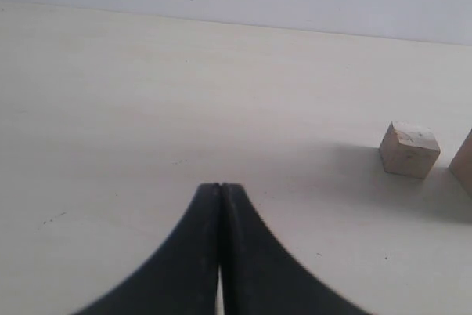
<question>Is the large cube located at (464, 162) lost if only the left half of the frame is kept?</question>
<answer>yes</answer>
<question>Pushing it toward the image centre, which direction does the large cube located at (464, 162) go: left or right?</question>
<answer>left</answer>
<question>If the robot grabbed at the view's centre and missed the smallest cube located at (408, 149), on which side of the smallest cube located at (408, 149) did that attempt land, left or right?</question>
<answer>left</answer>
